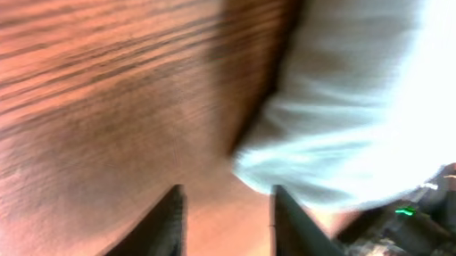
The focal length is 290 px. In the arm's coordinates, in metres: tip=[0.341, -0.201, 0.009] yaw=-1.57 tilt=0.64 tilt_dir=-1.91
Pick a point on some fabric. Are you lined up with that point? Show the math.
Fabric: pixel (397, 65)
Going straight down, the gripper lands at: (195, 156)
Error right in the picture ≈ 0.051 m
Error up in the picture ≈ 0.041 m
Picture right, in the arm's axes = (cos(yaw), sin(yaw)) = (cos(-1.57), sin(-1.57)) = (0.001, -1.000)
Picture up, in the arm's axes = (-sin(yaw), cos(yaw)) = (1.000, 0.001)
Move = error right * picture right + error up * picture up = 0.051 * (0.001, -1.000) + 0.041 * (1.000, 0.001) = (0.041, -0.051) m
New position = tip + move = (0.341, -0.201) + (0.041, -0.051) = (0.382, -0.252) m
Distance to move = sqrt(0.041^2 + (-0.051)^2) = 0.065 m
Lined up (within 0.02 m)? 0.065 >= 0.02, so no
